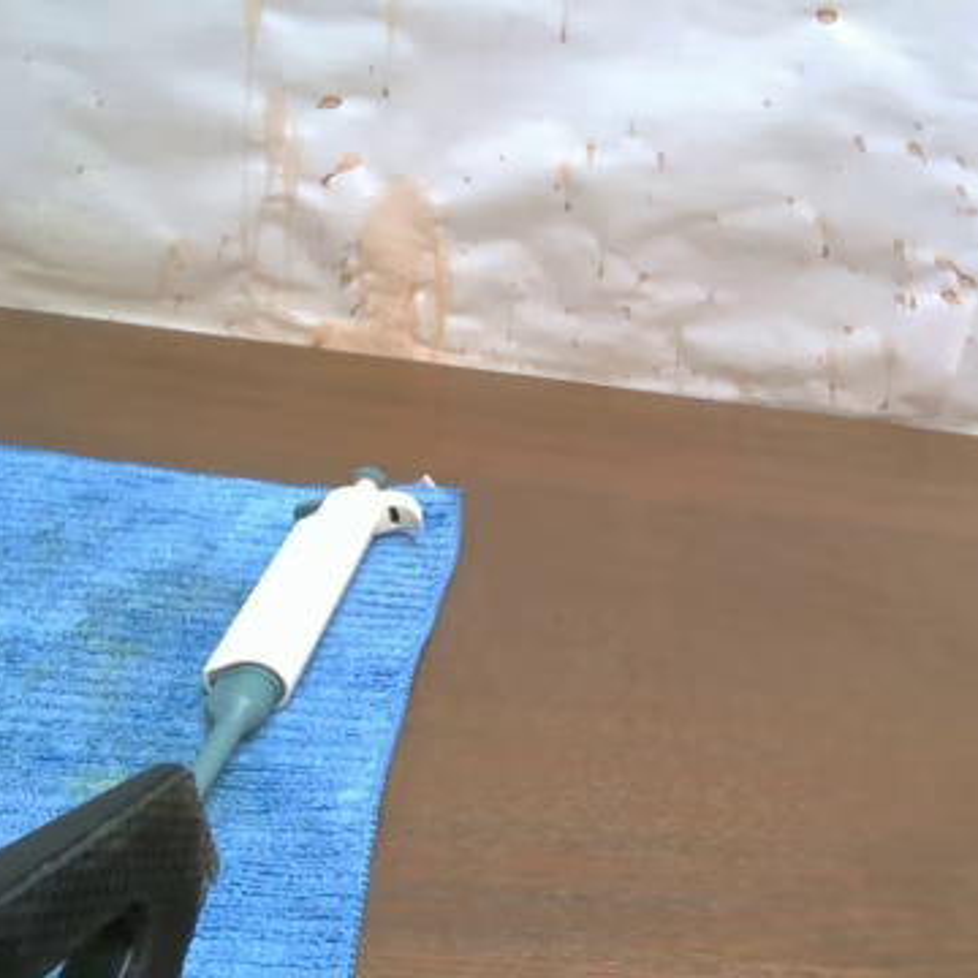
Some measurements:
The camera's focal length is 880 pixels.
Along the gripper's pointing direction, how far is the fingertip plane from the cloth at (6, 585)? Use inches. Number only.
8.3
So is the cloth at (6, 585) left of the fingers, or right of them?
left
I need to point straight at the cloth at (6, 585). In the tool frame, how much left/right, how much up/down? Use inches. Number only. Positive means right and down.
-10.1, 4.6
